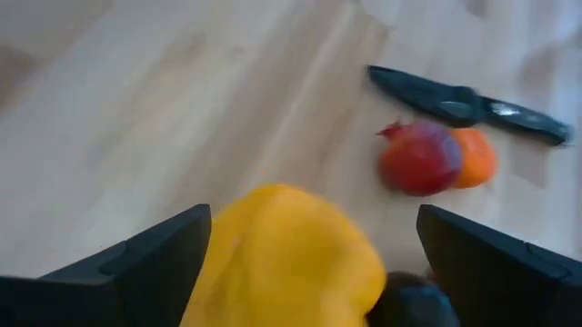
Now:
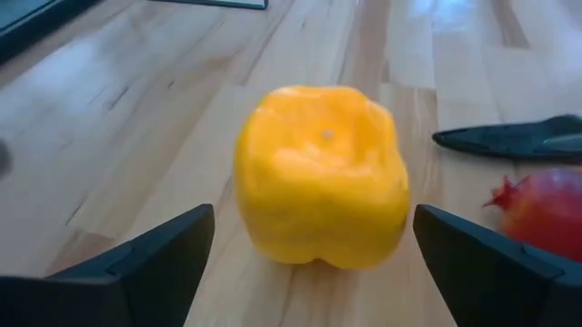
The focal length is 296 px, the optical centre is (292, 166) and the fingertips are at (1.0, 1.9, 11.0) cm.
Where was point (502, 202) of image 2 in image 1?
[389, 135]
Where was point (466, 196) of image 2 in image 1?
[369, 124]
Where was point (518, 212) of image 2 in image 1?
[394, 145]
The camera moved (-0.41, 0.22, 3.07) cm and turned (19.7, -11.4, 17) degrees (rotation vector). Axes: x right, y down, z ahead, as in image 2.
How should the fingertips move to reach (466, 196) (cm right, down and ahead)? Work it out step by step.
Same point in image 1: (369, 124)
Lens distortion: small
Without the rotation = (369, 124) rotated by (-19.7, 11.4, -17) degrees = (434, 195)
Parallax in x = 434 - 466 = -32 px
Pixels from centre = 434 - 292 = 142 px
Depth = (focal length · move right - pixels from centre · move ahead) / parallax = (296 · (-0.41) - 142 · 3.07) / (-32) = (-121.36 - 435.94) / (-32) = -557.3 / (-32) = 17.4 cm
Right of the camera = (x - centre x) · depth / focal length = (466 - 292) · 17.4 / 296 = 10.2 cm
Down from the camera = (y - centre y) · depth / focal length = (196 - 166) · 17.4 / 296 = 1.8 cm
Offset = (right, down, depth) - fingertips = (10.2, 1.8, 17.4) - (1.0, 1.9, 11.0) = (9.2, -0.1, 6.4) cm
Between the fingers? no
